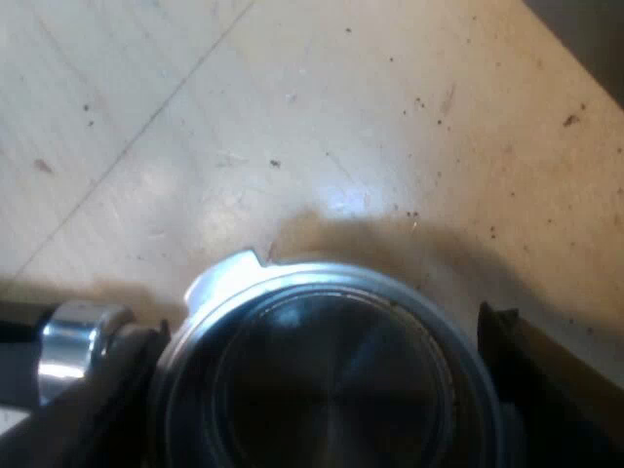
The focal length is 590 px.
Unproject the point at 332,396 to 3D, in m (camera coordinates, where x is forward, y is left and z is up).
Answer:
(0.119, -0.002, -0.030)

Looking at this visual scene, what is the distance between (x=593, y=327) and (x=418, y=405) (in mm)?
42

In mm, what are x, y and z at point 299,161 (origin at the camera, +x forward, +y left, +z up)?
(131, 5, 18)

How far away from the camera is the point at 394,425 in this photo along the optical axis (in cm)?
12.0

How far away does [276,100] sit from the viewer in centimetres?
13.0

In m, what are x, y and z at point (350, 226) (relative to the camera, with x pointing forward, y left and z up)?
(0.132, -0.007, 0.004)

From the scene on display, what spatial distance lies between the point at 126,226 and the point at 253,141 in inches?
1.44

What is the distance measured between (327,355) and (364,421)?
0.62 inches

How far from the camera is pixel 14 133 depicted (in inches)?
5.54

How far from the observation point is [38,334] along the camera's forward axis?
0.124 metres

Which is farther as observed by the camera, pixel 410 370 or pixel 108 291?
pixel 108 291

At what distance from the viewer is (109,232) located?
14.1cm

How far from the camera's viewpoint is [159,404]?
0.100 m

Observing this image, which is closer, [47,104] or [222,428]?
[222,428]

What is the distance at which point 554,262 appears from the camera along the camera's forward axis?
12.6 cm

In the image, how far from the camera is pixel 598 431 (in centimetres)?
7.3

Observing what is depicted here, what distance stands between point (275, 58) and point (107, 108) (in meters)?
0.040

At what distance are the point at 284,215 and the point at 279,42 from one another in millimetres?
37

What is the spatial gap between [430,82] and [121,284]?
0.084m

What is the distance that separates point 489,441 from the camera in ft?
0.331
